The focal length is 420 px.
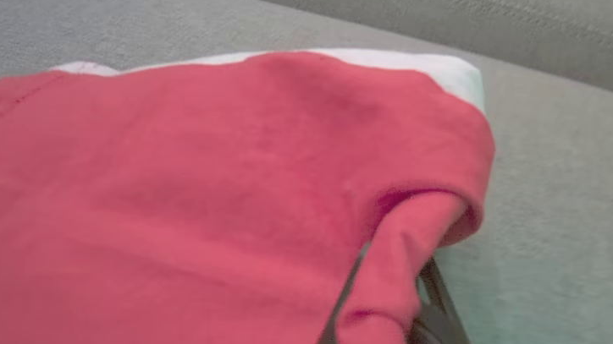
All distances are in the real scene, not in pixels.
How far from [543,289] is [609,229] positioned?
4.7cm

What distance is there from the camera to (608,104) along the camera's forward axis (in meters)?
0.209

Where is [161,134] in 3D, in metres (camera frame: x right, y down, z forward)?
(-0.047, -0.012, 0.153)

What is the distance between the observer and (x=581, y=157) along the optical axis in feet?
0.582

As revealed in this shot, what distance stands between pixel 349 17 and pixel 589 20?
0.203 metres

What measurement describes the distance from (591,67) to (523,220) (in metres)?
0.254

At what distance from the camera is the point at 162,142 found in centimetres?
15.1

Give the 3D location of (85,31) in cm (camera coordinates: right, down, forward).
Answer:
(-10.9, -7.0, 24.1)

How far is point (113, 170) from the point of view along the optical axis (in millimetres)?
149

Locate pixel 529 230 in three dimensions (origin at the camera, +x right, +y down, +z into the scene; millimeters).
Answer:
(87, 22, 150)

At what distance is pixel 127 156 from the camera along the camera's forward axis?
0.151 meters

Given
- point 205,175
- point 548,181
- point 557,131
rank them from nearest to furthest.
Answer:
point 205,175
point 548,181
point 557,131

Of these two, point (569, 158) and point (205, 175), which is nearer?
point (205, 175)

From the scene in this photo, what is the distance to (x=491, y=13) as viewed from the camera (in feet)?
1.121

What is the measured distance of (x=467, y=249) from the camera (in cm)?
14.5

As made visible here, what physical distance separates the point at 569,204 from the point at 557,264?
0.033m

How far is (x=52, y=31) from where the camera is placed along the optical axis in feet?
0.789

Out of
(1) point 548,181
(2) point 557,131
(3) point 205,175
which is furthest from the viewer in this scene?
(2) point 557,131

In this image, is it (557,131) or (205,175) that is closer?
(205,175)

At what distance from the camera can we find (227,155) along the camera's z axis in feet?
0.467

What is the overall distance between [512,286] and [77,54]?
224 millimetres

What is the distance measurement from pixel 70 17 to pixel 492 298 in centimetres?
25.2

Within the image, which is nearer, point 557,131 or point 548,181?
point 548,181
